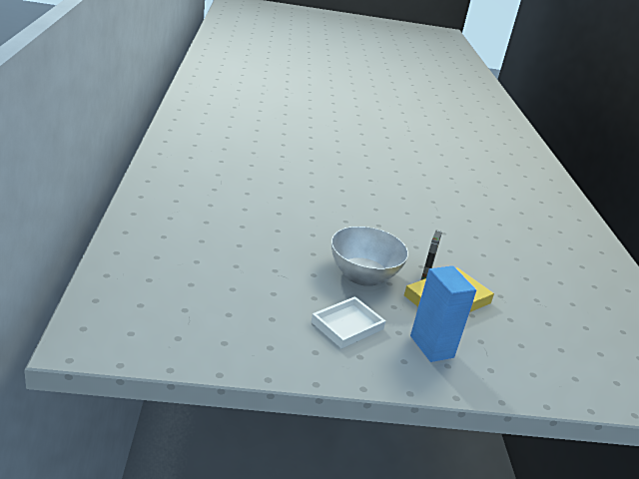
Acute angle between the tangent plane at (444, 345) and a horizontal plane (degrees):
90
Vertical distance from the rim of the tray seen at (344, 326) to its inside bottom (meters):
0.010
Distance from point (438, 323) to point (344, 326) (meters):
0.115
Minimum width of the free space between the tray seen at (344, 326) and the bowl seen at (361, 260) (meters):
0.030
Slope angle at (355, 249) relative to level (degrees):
54
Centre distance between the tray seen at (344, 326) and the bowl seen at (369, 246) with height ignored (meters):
0.117
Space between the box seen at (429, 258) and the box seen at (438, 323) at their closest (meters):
0.106
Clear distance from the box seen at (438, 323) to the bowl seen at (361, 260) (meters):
0.079
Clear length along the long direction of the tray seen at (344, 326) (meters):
0.063
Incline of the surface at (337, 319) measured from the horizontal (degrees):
0
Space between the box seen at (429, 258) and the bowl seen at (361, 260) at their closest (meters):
0.027
